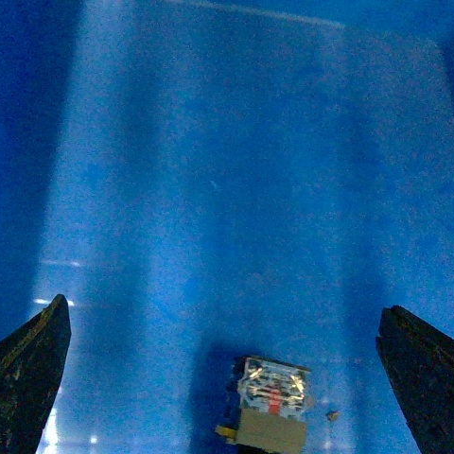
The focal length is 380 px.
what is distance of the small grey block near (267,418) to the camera roughly 16.7 centimeters
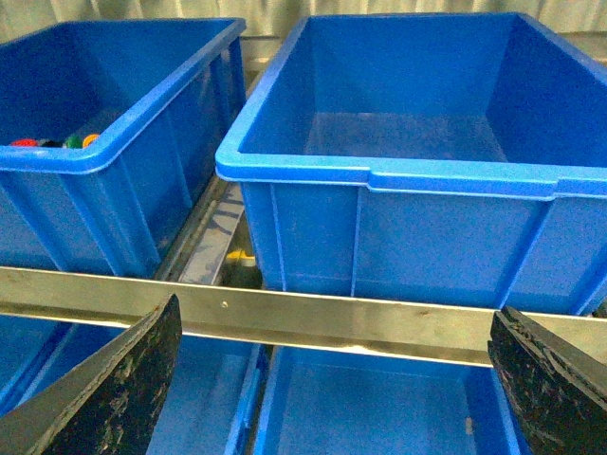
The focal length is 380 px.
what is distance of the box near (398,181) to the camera roughly 25.2 centimeters
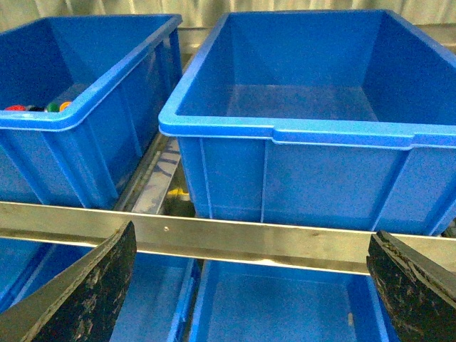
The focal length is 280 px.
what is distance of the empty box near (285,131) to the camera roughly 25.2 centimeters
